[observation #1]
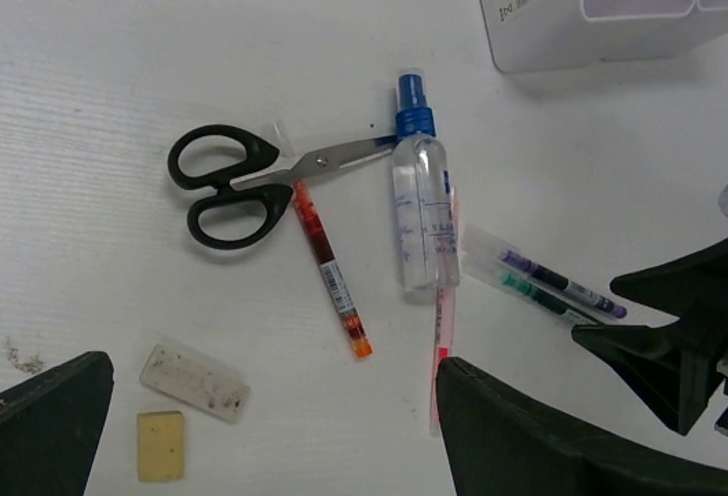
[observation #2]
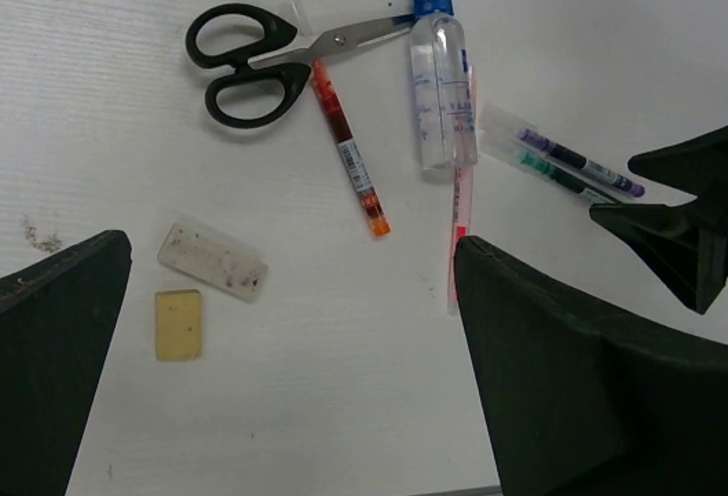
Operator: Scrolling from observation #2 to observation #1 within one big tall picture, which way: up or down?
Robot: Up
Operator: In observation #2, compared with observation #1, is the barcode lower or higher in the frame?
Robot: Higher
